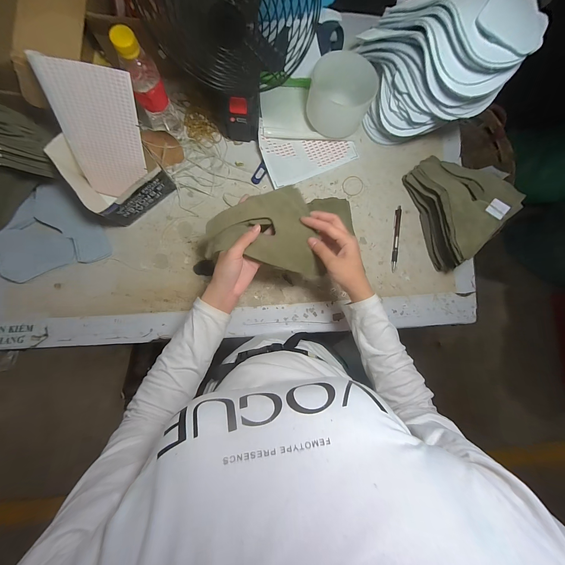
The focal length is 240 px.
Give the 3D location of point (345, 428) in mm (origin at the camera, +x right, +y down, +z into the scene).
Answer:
(50, 117, 196)

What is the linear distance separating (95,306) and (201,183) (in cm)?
32.4

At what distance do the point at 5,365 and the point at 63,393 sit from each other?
36.6 centimetres

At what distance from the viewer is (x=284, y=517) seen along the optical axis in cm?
14.8

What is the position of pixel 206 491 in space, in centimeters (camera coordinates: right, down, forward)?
(-5.2, 14.3, 16.7)

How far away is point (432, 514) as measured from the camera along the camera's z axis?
15.0 cm

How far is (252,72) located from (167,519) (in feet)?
1.835

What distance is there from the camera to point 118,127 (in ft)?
1.263

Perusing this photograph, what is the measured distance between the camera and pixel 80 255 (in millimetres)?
471

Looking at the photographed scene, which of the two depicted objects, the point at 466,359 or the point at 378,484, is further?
the point at 466,359

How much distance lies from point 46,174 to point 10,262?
182mm

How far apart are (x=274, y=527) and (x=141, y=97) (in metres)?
0.555

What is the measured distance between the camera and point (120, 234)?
1.607ft

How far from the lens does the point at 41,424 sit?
1453 mm

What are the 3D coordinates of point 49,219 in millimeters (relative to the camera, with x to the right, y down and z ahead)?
(-439, -119, 459)

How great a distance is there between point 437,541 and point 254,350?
0.297 m

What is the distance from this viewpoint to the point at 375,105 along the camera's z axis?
50.1 centimetres

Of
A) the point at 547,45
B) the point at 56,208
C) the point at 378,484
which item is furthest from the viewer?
the point at 547,45

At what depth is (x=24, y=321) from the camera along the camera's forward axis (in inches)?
18.35

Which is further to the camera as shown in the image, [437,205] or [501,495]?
[437,205]

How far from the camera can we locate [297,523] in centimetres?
14.5

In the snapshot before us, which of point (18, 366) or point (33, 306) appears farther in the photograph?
point (18, 366)

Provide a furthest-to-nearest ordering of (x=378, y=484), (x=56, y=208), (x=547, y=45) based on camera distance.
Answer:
(x=547, y=45), (x=56, y=208), (x=378, y=484)
